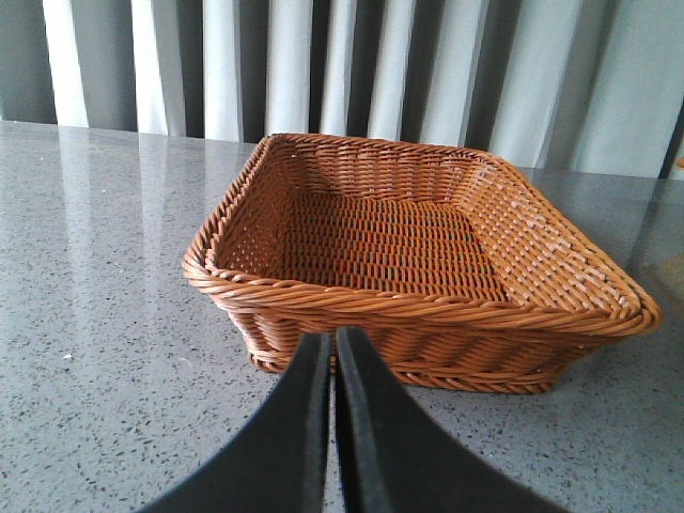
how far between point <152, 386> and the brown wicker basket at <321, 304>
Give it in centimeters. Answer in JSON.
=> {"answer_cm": 10.8}
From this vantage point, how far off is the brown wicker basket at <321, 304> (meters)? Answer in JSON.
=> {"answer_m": 0.244}
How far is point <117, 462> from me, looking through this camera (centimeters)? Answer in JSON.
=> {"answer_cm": 23.3}
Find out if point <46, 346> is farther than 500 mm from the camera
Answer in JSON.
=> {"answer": false}
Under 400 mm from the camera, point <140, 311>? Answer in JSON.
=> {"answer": true}
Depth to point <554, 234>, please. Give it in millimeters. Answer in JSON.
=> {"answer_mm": 367}
